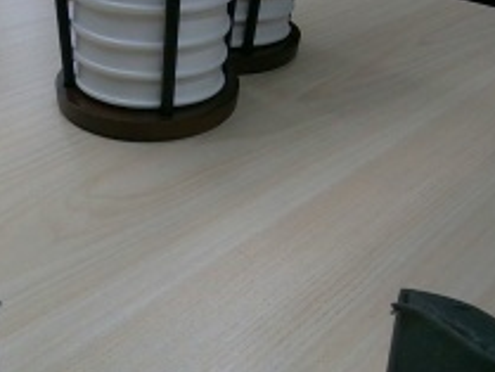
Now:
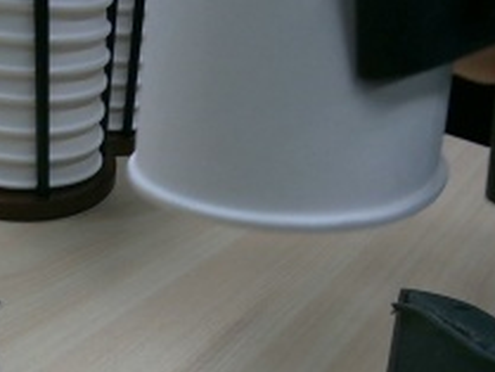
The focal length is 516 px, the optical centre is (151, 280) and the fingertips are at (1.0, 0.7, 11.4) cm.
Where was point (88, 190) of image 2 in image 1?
[211, 110]
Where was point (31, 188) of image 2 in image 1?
[155, 107]
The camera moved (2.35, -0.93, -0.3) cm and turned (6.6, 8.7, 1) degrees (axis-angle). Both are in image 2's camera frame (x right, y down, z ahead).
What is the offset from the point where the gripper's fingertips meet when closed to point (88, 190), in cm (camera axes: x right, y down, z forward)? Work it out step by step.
In image 1: (211, 110)
Lens distortion: small
Without the rotation = (211, 110) rotated by (-6.6, -8.7, -1) degrees = (129, 174)
Parallax in x = 129 − 88 = 41 px
Pixels from centre = 129 − 151 = -22 px
Depth = (focal length × move right − pixels from centre × move ahead) ÷ parallax = (516 × 2.35 − (-22) × (-0.3)) ÷ 41 = (1212.6 − 6.6) ÷ 41 = 1206 ÷ 41 = 29.4 cm
Right of the camera = (x − centre x) × depth ÷ focal length = (88 − 151) × 29.4 ÷ 516 = -3.6 cm
Down from the camera = (y − centre y) × depth ÷ focal length = (190 − 280) × 29.4 ÷ 516 = -5.1 cm
From the fingertips = (right, down, depth) − fingertips = (-3.6, -5.1, 29.4) − (1.0, 0.7, 11.4) = (-4.6, -5.8, 18.0) cm
Between the fingers? no
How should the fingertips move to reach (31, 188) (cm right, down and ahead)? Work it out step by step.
In image 1: (155, 107)
Lens distortion: small
Without the rotation = (155, 107) rotated by (-6.6, -8.7, -1) degrees = (75, 170)
Parallax in x = 75 − 31 = 44 px
Pixels from centre = 75 − 151 = -76 px
Depth = (focal length × move right − pixels from centre × move ahead) ÷ parallax = (516 × 2.35 − (-76) × (-0.3)) ÷ 44 = (1212.6 − 22.8) ÷ 44 = 1189.8 ÷ 44 = 27.0 cm
Right of the camera = (x − centre x) × depth ÷ focal length = (31 − 151) × 27.0 ÷ 516 = -6.3 cm
Down from the camera = (y − centre y) × depth ÷ focal length = (188 − 280) × 27.0 ÷ 516 = -4.8 cm
From the fingertips = (right, down, depth) − fingertips = (-6.3, -4.8, 27.0) − (1.0, 0.7, 11.4) = (-7.3, -5.5, 15.6) cm
Between the fingers? no
